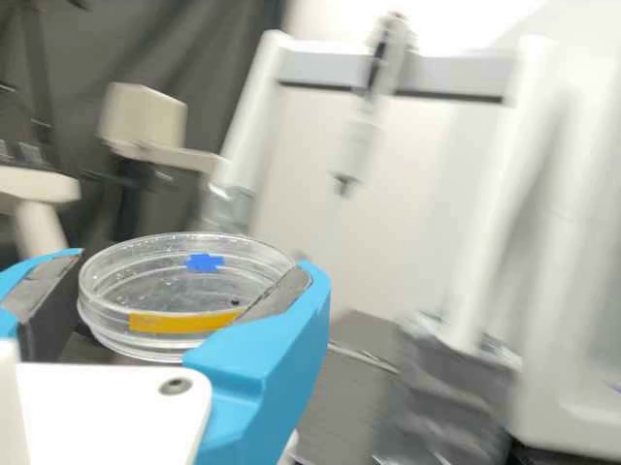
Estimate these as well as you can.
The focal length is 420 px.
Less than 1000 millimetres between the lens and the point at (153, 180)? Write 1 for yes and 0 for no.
1
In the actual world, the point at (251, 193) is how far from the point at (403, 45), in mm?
Measured point to point, the point at (251, 193) and the point at (403, 45) are 219 millimetres apart.
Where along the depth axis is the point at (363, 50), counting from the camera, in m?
From the viewpoint of this photo, the point at (363, 50) is 0.416 metres away.
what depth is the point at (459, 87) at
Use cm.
The camera is separated from the point at (459, 87) by 38.2 centimetres.
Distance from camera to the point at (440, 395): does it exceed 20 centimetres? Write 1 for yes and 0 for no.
1
